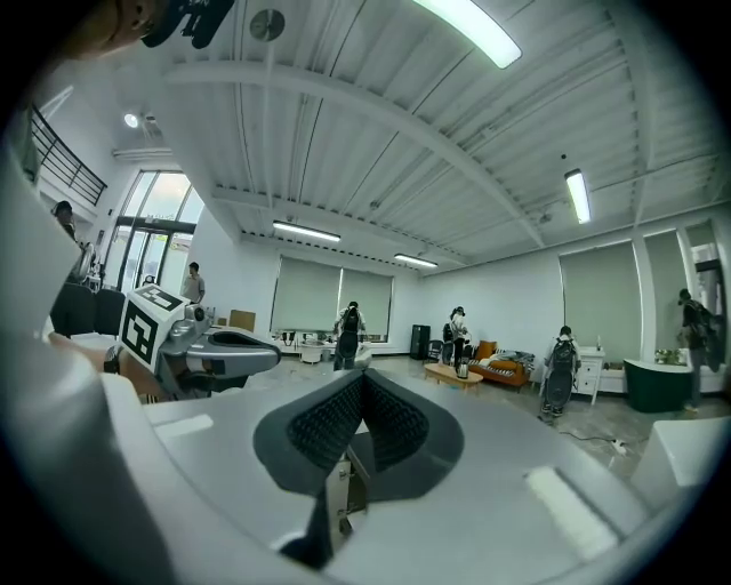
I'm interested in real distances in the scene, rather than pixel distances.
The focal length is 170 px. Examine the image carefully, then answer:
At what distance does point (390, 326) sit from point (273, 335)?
11.200 feet

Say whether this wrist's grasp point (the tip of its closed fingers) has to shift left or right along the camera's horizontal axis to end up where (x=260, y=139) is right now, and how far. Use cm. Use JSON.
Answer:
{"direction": "left", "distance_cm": 114.0}

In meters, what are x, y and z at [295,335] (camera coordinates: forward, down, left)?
(4.265, 1.297, 1.858)

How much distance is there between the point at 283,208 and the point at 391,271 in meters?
3.906

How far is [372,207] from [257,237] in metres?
3.248

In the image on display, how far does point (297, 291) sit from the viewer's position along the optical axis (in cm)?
445.0

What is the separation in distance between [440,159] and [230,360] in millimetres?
2246

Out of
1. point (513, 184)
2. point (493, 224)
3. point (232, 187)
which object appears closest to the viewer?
point (513, 184)

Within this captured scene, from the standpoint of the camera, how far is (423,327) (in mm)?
5045

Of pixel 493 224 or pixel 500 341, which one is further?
pixel 500 341

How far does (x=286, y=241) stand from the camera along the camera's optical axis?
4.253 meters

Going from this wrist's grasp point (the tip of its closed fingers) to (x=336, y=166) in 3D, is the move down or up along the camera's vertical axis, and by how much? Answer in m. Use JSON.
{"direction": "up", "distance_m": 1.491}

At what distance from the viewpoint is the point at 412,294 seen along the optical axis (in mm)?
5897

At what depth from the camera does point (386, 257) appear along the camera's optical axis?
4990mm

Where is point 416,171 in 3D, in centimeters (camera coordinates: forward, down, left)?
(178.3, -135.5, -59.9)

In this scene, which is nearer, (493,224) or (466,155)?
(466,155)

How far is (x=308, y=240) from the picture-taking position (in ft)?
13.679

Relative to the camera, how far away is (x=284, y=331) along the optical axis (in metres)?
4.175

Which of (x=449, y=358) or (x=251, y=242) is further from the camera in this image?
(x=251, y=242)

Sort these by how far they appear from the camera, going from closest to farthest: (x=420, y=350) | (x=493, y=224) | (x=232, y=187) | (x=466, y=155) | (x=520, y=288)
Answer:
(x=466, y=155) < (x=232, y=187) < (x=493, y=224) < (x=520, y=288) < (x=420, y=350)

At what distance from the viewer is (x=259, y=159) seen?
1634 millimetres

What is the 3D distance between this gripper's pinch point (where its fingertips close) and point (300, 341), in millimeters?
4744

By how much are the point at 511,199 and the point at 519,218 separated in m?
0.378

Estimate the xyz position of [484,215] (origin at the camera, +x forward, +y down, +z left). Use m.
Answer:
(2.352, -1.147, -1.927)

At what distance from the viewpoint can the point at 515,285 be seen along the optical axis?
3.136 m

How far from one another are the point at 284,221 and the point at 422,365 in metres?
4.851

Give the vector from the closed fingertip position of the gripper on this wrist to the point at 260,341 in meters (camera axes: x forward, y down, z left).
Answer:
(0.085, 0.016, 0.124)
